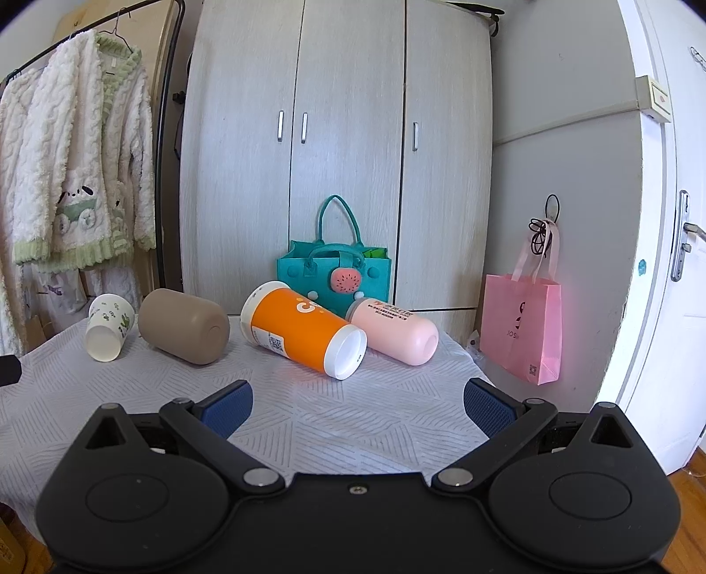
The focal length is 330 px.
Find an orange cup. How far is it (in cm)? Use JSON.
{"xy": [278, 319], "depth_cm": 35.4}
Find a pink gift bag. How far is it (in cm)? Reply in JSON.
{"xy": [520, 337], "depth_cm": 81.4}
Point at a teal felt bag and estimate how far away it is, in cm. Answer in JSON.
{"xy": [332, 273], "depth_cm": 81.6}
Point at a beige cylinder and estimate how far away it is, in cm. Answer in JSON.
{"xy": [189, 327], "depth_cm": 32.0}
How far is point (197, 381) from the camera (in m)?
0.313
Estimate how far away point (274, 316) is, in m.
0.356
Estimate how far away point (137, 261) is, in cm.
94.1
